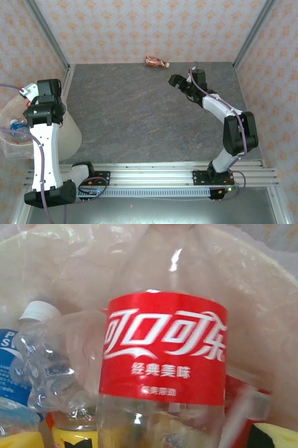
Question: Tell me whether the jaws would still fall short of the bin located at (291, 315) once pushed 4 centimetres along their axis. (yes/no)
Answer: yes

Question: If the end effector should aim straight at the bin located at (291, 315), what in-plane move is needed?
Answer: 7.6 centimetres right, then 2.0 centimetres up

